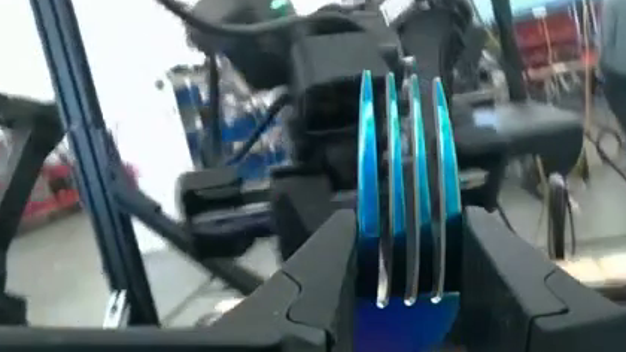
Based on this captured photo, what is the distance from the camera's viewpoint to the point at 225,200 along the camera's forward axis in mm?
280

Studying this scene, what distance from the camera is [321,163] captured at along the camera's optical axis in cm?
26.2

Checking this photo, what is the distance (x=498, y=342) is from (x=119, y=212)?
56.1 cm

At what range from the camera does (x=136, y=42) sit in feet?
11.231

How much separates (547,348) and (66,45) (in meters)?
0.604

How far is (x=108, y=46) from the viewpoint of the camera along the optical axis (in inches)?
134.62

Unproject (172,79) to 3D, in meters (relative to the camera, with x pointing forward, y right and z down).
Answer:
(3.475, -0.992, -0.686)

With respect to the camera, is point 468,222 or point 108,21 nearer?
point 468,222

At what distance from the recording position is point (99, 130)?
564mm

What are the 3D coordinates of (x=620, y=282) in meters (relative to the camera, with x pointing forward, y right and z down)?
(0.557, 0.369, 0.128)

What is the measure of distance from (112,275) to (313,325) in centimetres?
57.0

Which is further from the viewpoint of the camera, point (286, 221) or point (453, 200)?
point (286, 221)

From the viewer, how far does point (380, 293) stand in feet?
0.319

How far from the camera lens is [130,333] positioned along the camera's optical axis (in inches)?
1.47

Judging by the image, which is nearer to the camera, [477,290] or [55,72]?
[477,290]

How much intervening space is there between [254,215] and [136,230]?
1.154 feet

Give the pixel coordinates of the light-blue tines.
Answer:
(409, 305)

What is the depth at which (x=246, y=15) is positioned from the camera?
28.3cm
